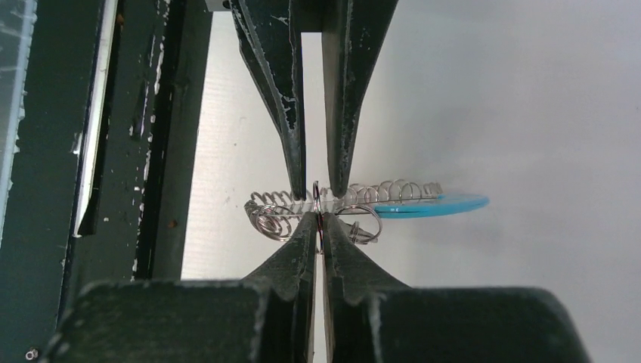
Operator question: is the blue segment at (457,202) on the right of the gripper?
yes
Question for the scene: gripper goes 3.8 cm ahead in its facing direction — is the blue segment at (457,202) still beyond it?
yes
